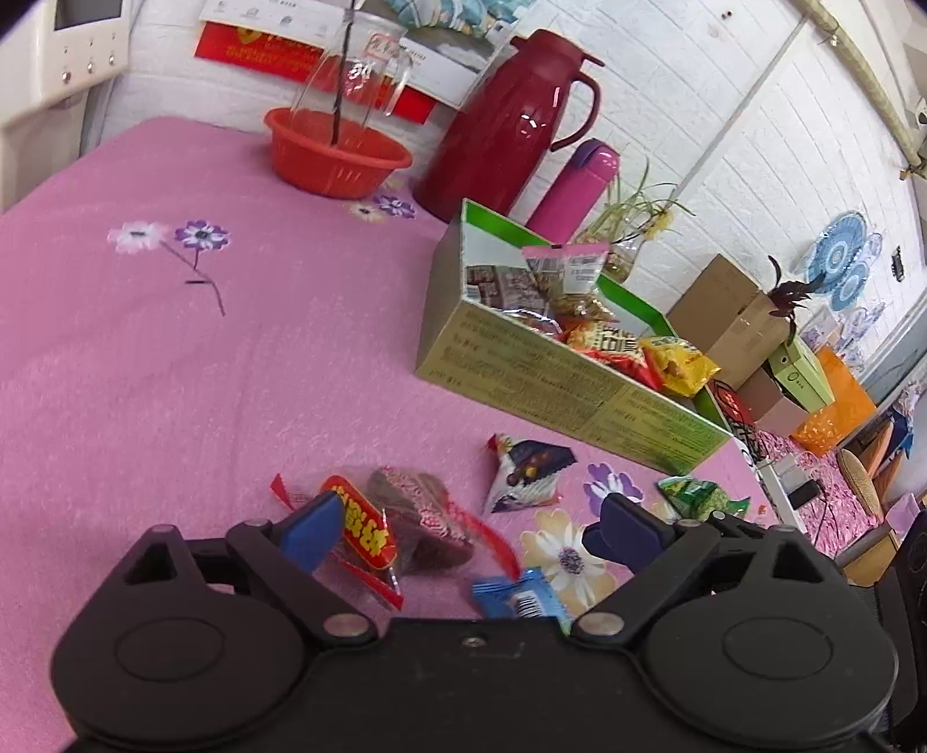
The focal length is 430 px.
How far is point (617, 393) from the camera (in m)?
0.30
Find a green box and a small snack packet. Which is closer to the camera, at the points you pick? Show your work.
Green box: pixel (796, 367), depth ≈ 85.7 cm
Small snack packet: pixel (529, 466), depth ≈ 23.1 cm
Depths: 23.1 < 85.7
Closer to the camera: small snack packet
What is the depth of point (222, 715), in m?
0.04
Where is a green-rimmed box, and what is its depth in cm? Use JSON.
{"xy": [474, 351], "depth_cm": 27.2}
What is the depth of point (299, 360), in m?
0.24
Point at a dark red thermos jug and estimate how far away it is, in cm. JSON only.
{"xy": [497, 139], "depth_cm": 46.7}
